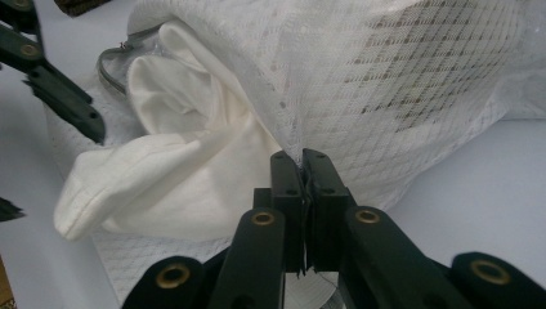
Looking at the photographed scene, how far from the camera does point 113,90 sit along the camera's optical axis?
0.235 metres

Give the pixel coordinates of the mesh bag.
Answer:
[398, 71]

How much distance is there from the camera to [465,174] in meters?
0.180

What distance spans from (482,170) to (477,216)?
0.033 metres

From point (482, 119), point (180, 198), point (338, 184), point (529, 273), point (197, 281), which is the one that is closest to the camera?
point (197, 281)

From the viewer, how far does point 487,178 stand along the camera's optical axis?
0.178 m

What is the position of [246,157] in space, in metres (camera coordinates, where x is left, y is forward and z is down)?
(0.011, 0.124, 0.001)

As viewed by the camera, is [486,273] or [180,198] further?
[180,198]

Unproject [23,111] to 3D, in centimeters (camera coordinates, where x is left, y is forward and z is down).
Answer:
(20.6, 23.1, -3.6)

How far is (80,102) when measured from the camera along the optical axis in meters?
0.144

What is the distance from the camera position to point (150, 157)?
0.105 metres

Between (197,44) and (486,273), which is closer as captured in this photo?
(486,273)

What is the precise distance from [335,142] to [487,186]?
0.120 meters

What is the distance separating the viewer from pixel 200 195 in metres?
0.122

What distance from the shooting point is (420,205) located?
17.2cm

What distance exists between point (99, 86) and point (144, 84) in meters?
0.118

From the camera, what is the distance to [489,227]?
163 mm

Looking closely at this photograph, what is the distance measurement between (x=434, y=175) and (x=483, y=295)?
14.9 centimetres
